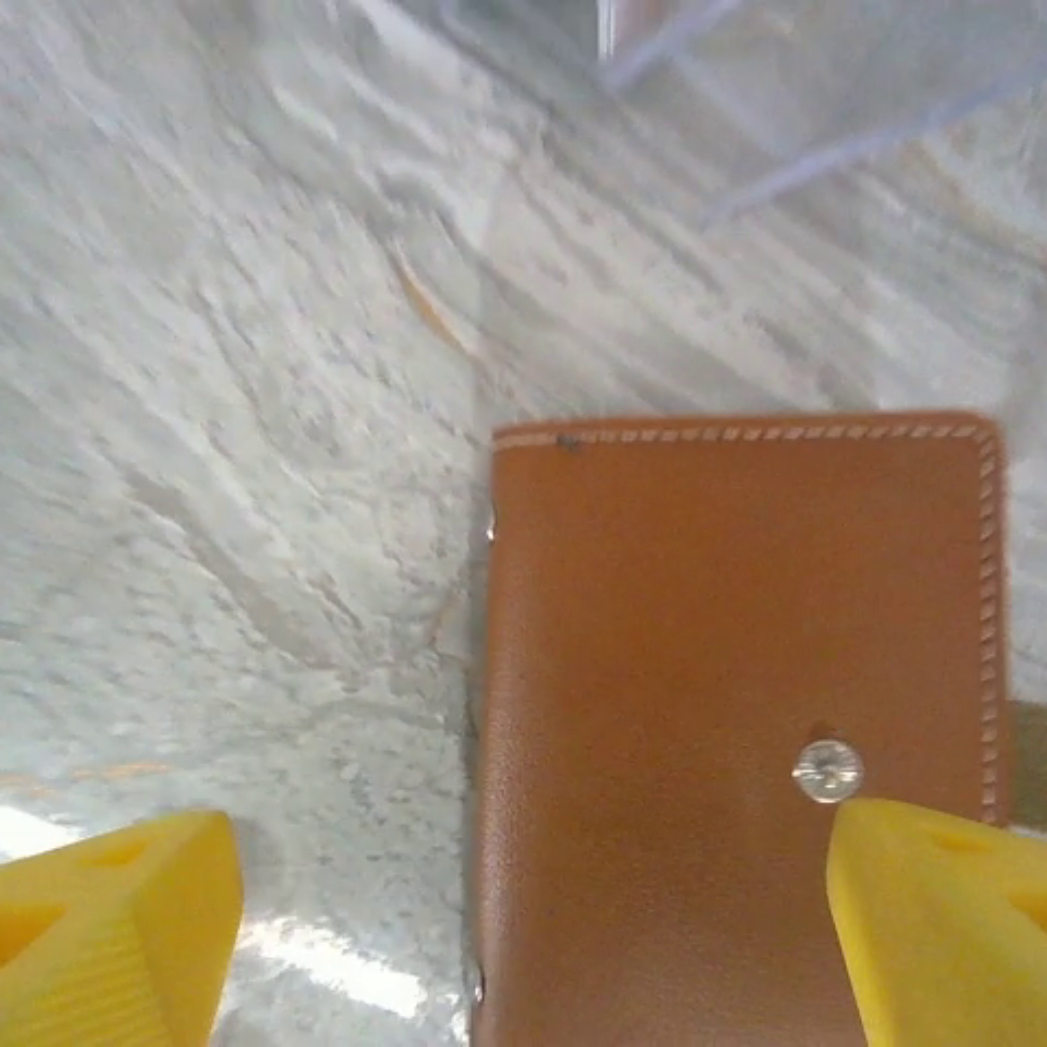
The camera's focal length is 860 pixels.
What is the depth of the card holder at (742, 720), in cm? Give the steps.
Physical size ~ 7.8 cm
Edge pixels: (480, 729), (1008, 729)
Size in pixels = 1008 - 480 = 528 px
Distance = focal length * physical size / size in pixels = 860 * 7.8 / 528 = 12.7 cm
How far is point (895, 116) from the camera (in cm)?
16.6
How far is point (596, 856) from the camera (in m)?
0.131
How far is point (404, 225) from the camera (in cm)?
15.4
